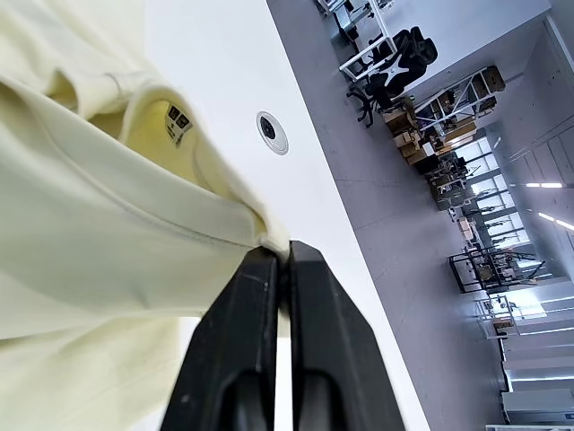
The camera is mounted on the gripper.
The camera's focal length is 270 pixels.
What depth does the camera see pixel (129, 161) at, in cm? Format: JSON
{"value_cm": 10.0}
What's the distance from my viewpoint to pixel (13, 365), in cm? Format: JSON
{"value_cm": 11.9}
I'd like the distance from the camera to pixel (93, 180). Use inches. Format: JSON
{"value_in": 4.2}
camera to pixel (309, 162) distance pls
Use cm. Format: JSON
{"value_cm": 40.1}
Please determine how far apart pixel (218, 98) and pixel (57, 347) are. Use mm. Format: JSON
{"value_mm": 259}
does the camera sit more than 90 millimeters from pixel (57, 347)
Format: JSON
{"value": true}
